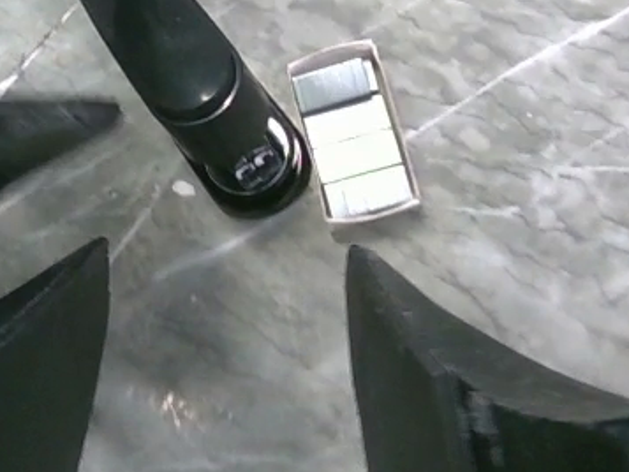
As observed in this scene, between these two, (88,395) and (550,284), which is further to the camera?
(550,284)

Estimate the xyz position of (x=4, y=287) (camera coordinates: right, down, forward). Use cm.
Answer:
(-11.0, 1.9, 24.0)

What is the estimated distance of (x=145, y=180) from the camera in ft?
0.789

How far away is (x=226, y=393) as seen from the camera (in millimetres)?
225

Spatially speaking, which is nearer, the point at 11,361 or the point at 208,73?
the point at 11,361

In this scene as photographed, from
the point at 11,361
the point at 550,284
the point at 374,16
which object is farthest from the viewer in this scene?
the point at 374,16

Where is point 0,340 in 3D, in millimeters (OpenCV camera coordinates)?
(-42, 14, 90)

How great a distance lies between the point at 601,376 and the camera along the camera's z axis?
0.214 metres

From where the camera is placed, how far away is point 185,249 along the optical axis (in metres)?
0.235

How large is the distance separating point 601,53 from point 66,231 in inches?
7.51

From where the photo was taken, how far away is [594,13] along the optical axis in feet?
0.762

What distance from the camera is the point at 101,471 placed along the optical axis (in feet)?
0.739

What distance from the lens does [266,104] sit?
192 mm

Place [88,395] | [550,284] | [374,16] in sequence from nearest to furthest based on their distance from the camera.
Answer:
[88,395] → [550,284] → [374,16]

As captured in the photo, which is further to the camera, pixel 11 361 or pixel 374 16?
pixel 374 16

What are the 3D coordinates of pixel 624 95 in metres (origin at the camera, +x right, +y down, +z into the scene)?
(0.098, -0.045, 0.227)

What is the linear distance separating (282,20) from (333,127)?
4.8cm

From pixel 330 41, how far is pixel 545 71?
0.072 meters

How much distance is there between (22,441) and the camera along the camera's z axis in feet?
0.308

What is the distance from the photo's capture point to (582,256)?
0.721 ft

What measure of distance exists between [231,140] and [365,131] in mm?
61

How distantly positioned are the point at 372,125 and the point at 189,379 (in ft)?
0.334

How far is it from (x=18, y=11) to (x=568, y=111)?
20.7cm
